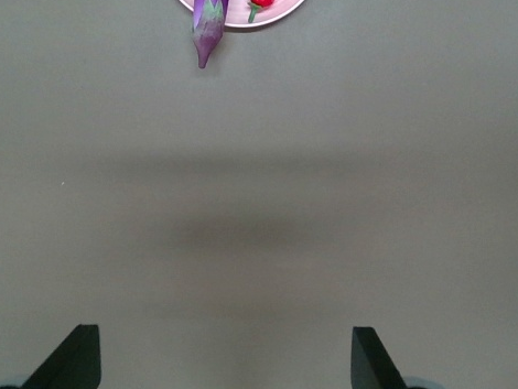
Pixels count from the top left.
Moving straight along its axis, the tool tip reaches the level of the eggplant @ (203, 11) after 30 cm.
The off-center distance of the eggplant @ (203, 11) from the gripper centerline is 4 cm left.
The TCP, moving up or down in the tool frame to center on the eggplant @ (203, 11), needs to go 21 cm up.
